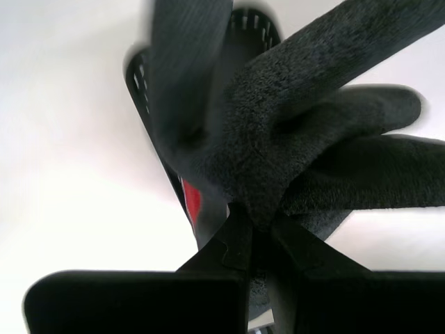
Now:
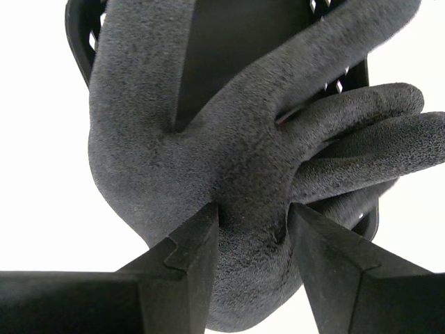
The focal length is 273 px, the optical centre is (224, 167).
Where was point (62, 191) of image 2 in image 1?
[108, 193]
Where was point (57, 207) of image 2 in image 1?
[103, 206]
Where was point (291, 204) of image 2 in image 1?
on the gripper
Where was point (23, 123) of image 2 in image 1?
[82, 144]
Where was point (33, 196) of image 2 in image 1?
[86, 199]
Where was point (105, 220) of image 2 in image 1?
[139, 214]
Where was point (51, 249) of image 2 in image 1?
[98, 242]
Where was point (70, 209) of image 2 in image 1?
[113, 207]
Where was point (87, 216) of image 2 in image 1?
[126, 212]
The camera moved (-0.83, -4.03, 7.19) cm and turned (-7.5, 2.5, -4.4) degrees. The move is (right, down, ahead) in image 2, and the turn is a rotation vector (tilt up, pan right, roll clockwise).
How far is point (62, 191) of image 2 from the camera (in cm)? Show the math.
In image 1: (108, 193)
Lens distortion: small
Without the rotation = (108, 193) rotated by (7.5, -2.5, 4.4) degrees = (94, 148)
Shift in y = 148 - 191 = -43 px
Pixels from centre = 148 - 167 = -19 px
Depth = (focal length * move down - pixels from centre * move ahead) / shift = (273 * (-4.03) - (-19) * 7.19) / (-43) = (-1100.19 - (-136.61)) / (-43) = -963.58 / (-43) = 22.4 cm
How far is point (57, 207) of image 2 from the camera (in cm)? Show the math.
In image 1: (103, 206)
Lens distortion: small
Without the rotation = (103, 206) rotated by (7.5, -2.5, 4.4) degrees = (88, 161)
Shift in y = 161 - 207 = -46 px
Pixels from centre = 161 - 167 = -6 px
Depth = (focal length * move down - pixels from centre * move ahead) / shift = (273 * (-4.03) - (-6) * 7.19) / (-46) = (-1100.19 - (-43.14)) / (-46) = -1057.05 / (-46) = 23.0 cm
